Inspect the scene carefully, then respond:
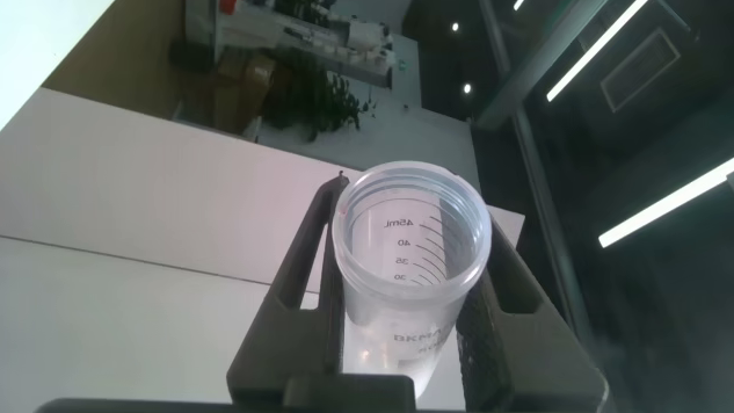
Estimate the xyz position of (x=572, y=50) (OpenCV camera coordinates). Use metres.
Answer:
(2.239, -1.700, 4.103)

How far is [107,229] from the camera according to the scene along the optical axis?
101.0 centimetres

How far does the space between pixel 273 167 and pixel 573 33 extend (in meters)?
3.768

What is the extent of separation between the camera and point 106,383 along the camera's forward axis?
0.847 metres

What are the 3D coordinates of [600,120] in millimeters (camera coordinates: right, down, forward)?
(2276, -843, 3672)

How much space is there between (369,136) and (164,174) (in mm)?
3389

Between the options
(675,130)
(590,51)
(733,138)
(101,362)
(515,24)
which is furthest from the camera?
(515,24)

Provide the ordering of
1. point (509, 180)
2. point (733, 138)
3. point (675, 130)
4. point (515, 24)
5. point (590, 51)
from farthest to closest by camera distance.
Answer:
point (515, 24) > point (509, 180) > point (590, 51) > point (675, 130) > point (733, 138)

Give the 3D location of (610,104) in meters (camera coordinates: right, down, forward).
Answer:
(2.328, -0.969, 3.593)

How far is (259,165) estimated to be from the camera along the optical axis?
1090 mm

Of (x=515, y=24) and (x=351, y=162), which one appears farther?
(x=515, y=24)

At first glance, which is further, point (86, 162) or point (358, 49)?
point (358, 49)

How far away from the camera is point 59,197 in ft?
3.199

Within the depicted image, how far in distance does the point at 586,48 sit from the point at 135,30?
4116 mm

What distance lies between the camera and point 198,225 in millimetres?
1065

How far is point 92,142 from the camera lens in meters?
0.981

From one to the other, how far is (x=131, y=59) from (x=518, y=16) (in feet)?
14.628

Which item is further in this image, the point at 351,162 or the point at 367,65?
the point at 351,162

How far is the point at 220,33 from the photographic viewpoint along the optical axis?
305.4 cm

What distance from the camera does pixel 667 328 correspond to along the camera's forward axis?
2.786 meters

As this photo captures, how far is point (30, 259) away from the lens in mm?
937

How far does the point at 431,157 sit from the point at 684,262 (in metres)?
2.521

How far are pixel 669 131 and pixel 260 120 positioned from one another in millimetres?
3558
